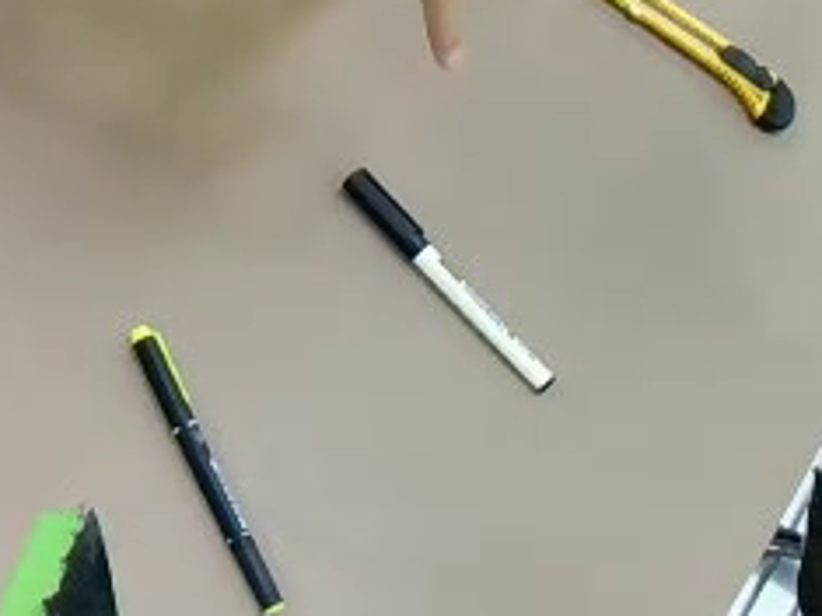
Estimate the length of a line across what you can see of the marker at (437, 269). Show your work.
True span ≈ 13.7 cm
Endpoints: (352, 177), (546, 388)
Span in pixels = √((546 - 352)² + (388 - 177)²) = 287 px
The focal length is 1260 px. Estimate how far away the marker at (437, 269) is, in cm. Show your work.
Depth = focal length · true span / span in pixels = 1260 · 13.7 / 287 = 60.1 cm
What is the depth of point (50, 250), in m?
0.550
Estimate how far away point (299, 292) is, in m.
0.578
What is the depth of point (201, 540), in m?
0.510
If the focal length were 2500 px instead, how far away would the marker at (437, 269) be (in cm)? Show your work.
Depth = focal length · true span / span in pixels = 2500 · 13.7 / 287 = 119.3 cm
